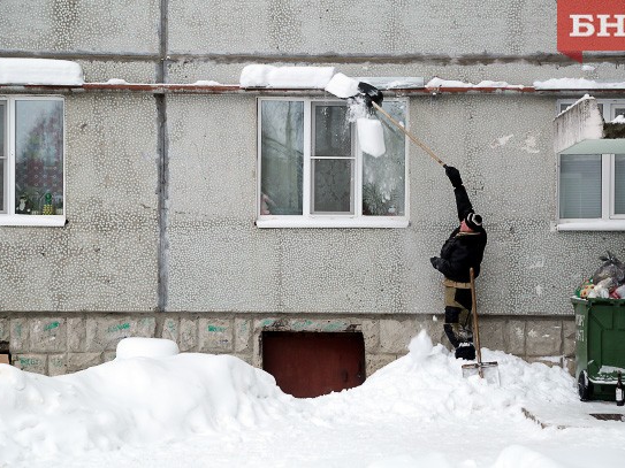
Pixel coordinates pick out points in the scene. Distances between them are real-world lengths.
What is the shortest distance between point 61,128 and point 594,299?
20.5ft

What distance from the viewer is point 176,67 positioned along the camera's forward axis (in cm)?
2030

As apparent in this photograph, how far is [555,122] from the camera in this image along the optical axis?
1774 cm

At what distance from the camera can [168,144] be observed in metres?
20.3

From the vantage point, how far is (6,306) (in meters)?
20.2

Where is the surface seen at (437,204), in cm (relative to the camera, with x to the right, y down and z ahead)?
(134, -32, 2018)

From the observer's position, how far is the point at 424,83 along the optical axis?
20.1m

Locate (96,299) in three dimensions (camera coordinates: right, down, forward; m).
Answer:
(-2.31, 0.70, 20.18)

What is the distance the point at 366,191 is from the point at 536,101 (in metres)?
2.08

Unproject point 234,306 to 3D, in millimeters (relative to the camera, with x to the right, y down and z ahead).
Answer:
(-836, 775, 20192)

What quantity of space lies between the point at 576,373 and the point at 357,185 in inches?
125

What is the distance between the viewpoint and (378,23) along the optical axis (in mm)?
20247

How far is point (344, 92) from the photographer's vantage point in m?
19.8

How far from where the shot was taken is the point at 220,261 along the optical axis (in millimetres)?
20239

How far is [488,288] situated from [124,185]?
13.3ft

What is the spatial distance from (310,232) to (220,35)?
2.34m

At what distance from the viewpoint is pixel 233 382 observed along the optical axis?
16.7 m

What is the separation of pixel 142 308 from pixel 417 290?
2.94m
